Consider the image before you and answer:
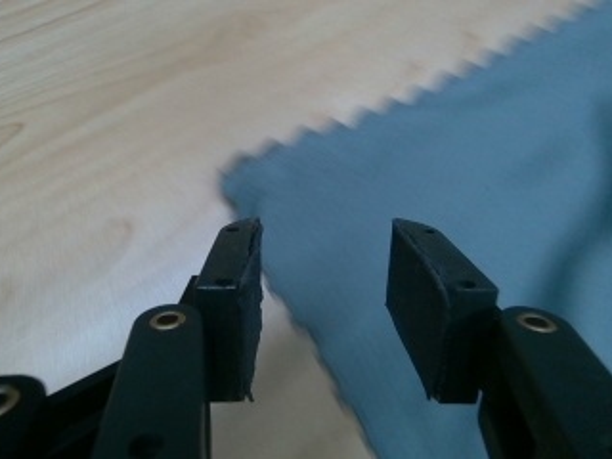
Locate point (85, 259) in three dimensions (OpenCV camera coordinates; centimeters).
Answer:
(-7.5, 1.0, 13.6)

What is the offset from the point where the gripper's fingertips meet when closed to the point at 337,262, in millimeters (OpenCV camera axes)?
(6, 5, 28)

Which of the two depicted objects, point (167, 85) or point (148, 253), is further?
point (167, 85)

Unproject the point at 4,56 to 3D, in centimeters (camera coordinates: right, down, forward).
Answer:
(-12.9, -7.4, 16.9)

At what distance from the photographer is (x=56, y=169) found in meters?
0.15

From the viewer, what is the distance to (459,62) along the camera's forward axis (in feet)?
0.59

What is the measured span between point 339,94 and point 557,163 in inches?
3.45

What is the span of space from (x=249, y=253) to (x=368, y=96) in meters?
0.11

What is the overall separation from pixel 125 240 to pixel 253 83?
0.08 m

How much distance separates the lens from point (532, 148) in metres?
0.16

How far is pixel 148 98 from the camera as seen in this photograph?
0.17 metres

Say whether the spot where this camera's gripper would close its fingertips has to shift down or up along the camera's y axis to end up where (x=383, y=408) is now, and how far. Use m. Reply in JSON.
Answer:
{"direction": "down", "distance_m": 0.046}

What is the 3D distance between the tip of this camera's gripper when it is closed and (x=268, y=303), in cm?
3.2

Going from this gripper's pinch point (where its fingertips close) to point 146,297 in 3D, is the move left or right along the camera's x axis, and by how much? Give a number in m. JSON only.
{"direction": "left", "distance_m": 0.056}

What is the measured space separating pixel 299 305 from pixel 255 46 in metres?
0.12

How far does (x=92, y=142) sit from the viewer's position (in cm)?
15.5

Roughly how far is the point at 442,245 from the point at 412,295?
0.48 inches

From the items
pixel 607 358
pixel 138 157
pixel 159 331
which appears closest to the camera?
pixel 159 331

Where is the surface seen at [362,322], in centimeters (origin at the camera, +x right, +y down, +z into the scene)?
(1.8, 3.0, 13.3)

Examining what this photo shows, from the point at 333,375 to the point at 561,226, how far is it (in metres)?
0.10

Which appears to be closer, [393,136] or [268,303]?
[268,303]

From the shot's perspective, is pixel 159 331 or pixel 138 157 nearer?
pixel 159 331

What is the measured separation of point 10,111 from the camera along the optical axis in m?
0.16

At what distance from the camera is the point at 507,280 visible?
142mm

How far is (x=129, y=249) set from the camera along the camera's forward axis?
0.14 metres

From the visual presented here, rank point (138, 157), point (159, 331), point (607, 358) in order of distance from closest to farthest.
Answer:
point (159, 331), point (607, 358), point (138, 157)

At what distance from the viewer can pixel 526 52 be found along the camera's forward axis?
0.18 m
